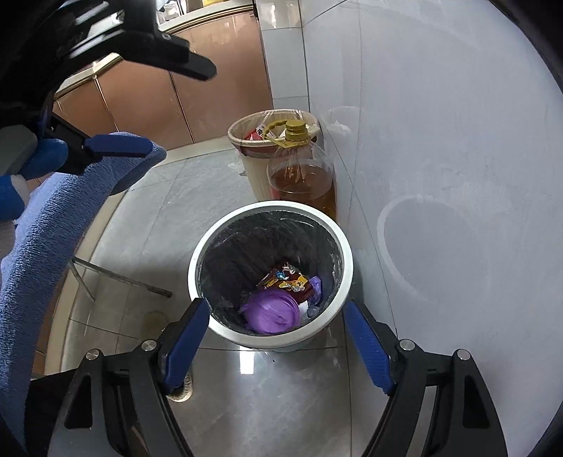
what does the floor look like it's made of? grey tiles, with a shiny finish
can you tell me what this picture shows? a gripper's view looking down at a white-rimmed bin with a few bits of rubbish in it, on a grey tiled floor with a bottle of brown liquid and another bin behind it.
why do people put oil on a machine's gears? oil cuts down the friction between the teeth, so the gears run smoother and wear out more slowly.
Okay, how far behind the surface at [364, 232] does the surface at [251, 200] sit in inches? The gap is 19.4 inches.
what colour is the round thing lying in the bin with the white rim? it's purple.
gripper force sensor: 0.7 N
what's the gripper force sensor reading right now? 0.7 N
